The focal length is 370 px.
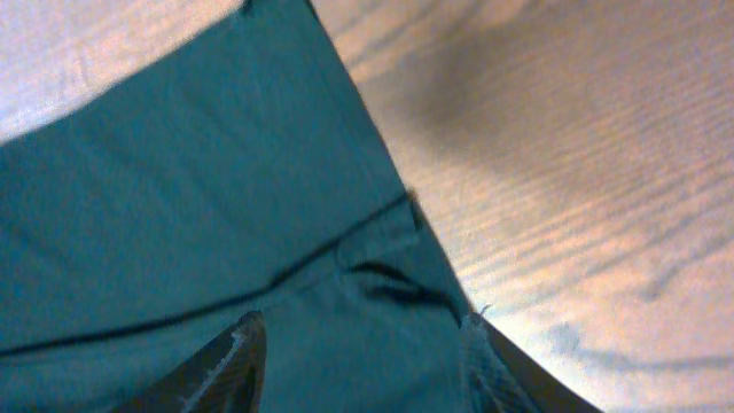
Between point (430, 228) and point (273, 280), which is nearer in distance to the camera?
point (430, 228)

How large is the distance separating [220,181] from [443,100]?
161 millimetres

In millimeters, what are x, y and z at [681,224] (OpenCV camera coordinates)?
(174, 11, 201)

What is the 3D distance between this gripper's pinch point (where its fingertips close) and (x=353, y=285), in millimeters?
146

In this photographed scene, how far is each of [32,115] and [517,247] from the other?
382 mm

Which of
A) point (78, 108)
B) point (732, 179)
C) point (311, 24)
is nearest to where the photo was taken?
point (732, 179)

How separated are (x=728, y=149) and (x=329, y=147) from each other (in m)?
0.223

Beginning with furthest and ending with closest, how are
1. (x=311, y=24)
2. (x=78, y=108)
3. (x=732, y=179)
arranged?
(x=78, y=108) > (x=311, y=24) > (x=732, y=179)

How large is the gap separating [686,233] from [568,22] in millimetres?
136

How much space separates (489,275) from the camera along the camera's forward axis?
8.74 inches

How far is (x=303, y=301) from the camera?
247mm

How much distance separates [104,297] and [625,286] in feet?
1.157

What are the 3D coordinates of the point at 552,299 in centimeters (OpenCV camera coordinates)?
(10.9, 5.5, 21.4)

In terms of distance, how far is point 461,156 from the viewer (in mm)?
227

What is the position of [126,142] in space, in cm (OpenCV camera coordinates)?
(-18.0, -4.7, 28.1)

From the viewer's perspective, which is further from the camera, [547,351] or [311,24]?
[311,24]

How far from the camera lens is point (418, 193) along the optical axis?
9.15 inches

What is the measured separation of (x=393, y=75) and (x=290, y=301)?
0.534 feet

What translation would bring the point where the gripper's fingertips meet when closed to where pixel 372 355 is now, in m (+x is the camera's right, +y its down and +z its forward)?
(0.006, 0.061, 0.141)

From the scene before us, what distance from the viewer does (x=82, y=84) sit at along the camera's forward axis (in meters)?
0.291

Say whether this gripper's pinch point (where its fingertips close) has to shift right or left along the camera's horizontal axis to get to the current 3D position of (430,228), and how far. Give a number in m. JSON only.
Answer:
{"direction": "right", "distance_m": 0.042}

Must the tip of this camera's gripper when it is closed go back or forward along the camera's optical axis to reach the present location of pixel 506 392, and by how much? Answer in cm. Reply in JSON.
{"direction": "back", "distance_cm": 2.9}

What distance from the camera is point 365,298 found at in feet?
0.780

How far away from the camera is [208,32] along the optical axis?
0.879 ft

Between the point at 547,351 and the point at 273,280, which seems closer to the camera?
the point at 547,351

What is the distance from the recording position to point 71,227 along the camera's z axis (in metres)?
0.289

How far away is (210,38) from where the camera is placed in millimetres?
267
